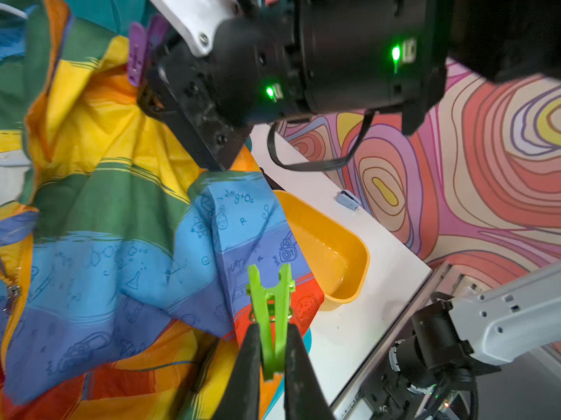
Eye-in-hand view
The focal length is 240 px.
deeper of the green pin at (270,298) and the purple pin at (137,55):
the purple pin
which farther the point at (460,121) or the point at (65,170):
the point at (460,121)
the point at (355,358) vs the point at (487,200) farther:
the point at (487,200)
lens-to-point at (461,163) distance:
51.9 centimetres
